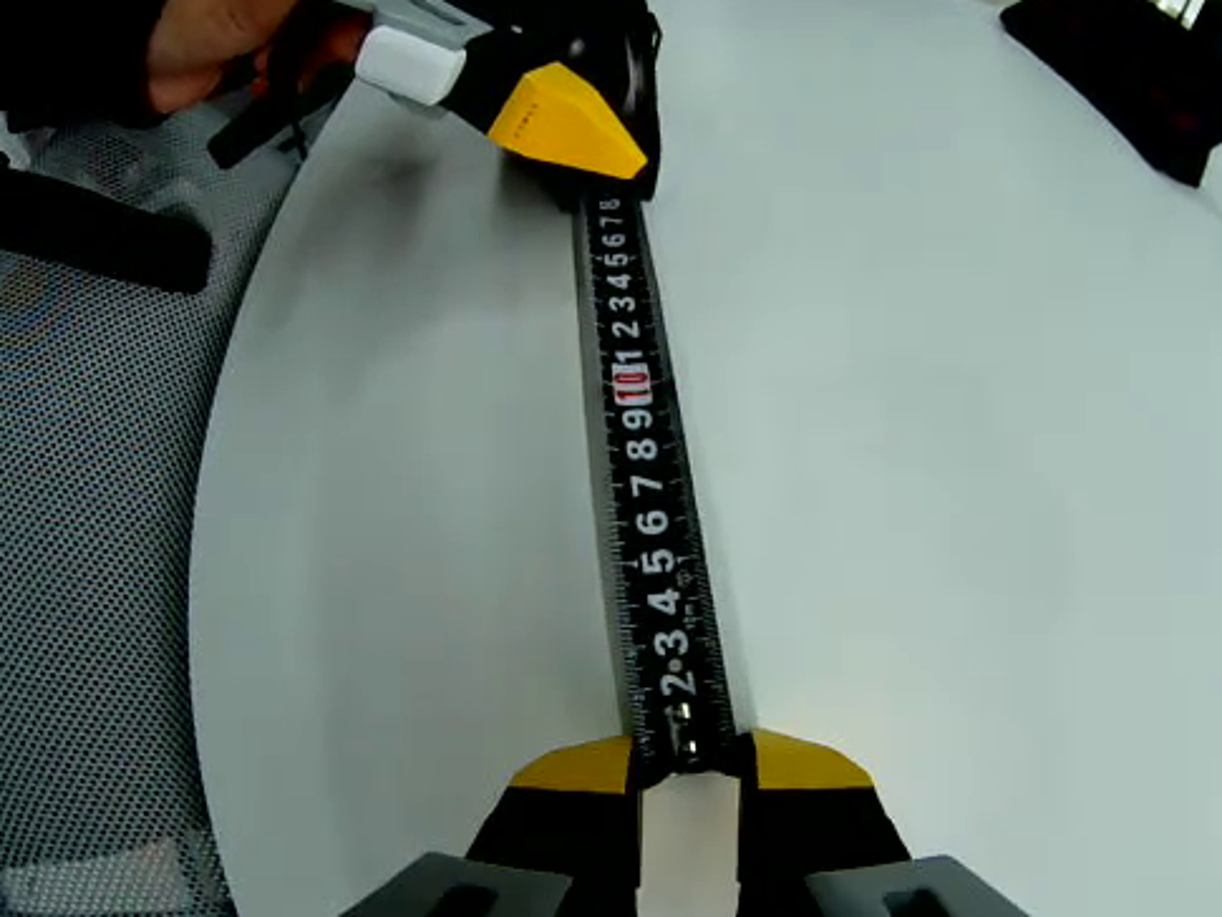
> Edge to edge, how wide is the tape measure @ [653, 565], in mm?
Just about 23 millimeters.
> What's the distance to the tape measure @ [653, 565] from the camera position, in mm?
Approximately 121 millimeters.
